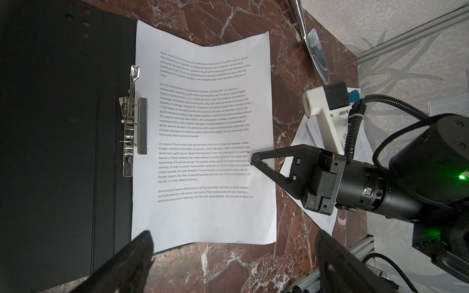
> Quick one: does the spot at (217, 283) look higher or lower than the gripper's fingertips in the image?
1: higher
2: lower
2
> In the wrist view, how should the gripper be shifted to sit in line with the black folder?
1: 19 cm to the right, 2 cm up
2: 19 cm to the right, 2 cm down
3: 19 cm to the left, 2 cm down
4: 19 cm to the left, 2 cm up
4
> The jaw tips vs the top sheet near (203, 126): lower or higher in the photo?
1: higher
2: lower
2
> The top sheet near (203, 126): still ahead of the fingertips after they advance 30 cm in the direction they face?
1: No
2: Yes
1
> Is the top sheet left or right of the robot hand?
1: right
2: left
2
